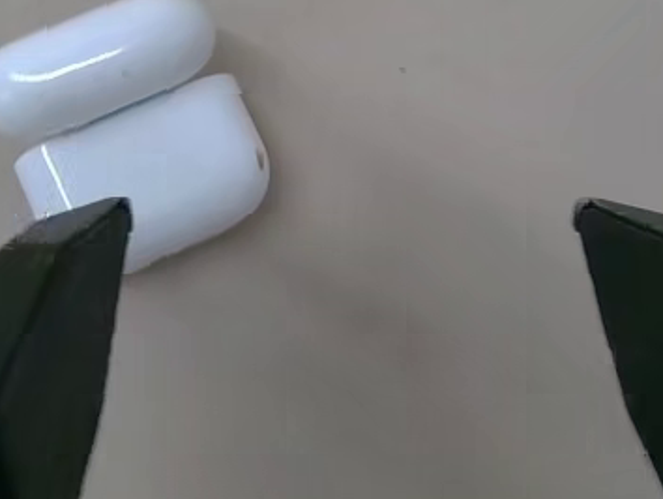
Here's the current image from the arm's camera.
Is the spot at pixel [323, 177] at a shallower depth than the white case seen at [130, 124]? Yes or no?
no

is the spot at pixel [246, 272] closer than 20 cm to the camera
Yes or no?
yes

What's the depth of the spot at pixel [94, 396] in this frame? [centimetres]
8.6 cm

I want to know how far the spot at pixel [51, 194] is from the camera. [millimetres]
139 mm

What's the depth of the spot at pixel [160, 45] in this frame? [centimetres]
13.5 cm

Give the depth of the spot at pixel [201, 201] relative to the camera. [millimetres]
143 mm

